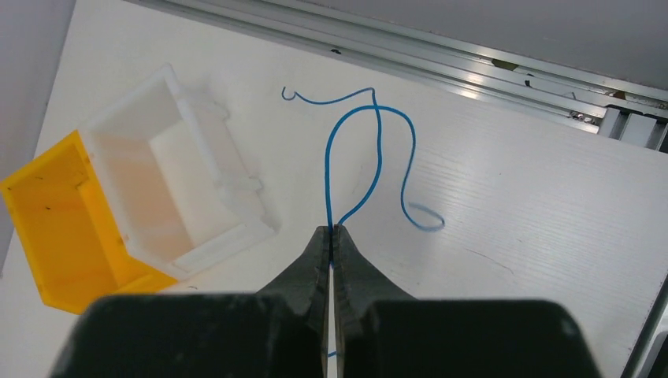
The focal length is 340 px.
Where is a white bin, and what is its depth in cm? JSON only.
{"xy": [179, 188], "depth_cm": 39.5}
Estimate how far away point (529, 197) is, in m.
0.31
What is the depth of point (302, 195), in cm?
36.1
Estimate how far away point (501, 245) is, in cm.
31.3
